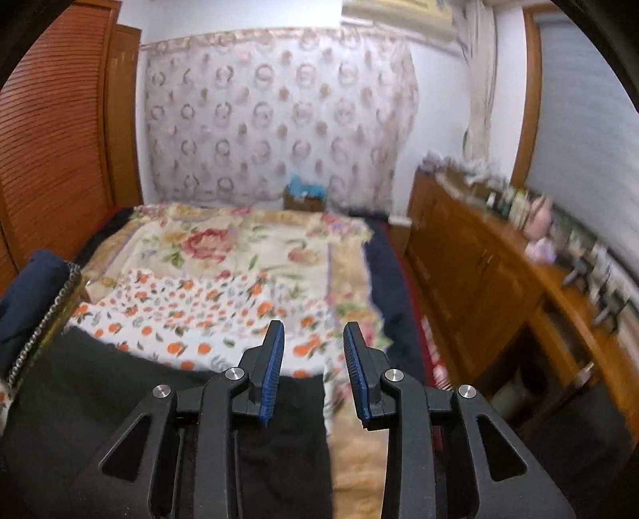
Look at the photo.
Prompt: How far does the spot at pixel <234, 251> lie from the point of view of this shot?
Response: 103 cm

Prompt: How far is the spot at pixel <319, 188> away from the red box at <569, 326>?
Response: red box not visible

